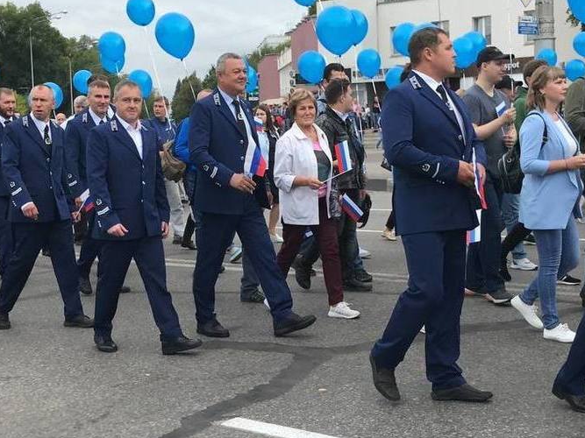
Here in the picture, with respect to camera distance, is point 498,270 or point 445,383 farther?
point 498,270

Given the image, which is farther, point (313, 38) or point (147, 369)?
point (313, 38)

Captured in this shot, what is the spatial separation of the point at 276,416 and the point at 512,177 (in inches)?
114

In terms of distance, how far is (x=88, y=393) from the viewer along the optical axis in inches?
217

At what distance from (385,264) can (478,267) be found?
2.19 m

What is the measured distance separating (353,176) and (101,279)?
8.01 feet

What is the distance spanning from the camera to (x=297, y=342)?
6.59 metres

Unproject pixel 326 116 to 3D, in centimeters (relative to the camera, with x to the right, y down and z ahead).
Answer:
(29, -86, 818)

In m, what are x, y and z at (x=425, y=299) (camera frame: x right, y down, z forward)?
(0.67, 0.40, 4.84)

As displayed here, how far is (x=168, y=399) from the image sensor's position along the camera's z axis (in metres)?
5.29

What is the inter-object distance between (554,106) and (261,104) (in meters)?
6.04

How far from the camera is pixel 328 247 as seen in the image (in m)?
7.33

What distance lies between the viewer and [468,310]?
7.32 m

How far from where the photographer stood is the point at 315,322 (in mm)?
7131

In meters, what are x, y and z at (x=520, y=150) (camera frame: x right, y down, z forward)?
(1.53, -0.46, 6.45)

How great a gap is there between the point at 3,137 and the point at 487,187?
406 centimetres

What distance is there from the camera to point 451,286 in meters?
5.01

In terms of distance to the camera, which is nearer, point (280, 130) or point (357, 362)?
point (357, 362)

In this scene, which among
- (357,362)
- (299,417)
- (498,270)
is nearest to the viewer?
(299,417)

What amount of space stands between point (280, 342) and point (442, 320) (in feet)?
5.93

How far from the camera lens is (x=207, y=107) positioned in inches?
267

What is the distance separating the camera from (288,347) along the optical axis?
21.1ft

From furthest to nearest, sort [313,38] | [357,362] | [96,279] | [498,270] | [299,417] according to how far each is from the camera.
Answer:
[313,38] → [96,279] → [498,270] → [357,362] → [299,417]
